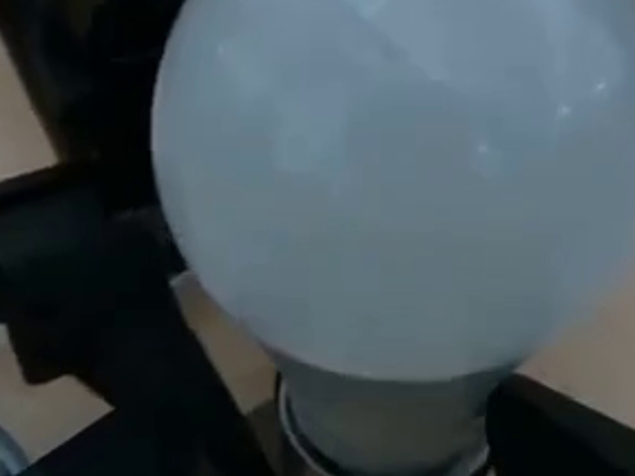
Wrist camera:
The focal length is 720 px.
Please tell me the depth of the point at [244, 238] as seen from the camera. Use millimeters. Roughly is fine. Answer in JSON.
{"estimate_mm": 72}

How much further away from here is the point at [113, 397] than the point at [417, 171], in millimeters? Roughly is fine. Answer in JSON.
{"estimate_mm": 76}

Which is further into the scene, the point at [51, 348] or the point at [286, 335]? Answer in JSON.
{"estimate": "point at [51, 348]"}

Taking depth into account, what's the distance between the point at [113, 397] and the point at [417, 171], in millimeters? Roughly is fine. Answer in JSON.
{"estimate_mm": 99}

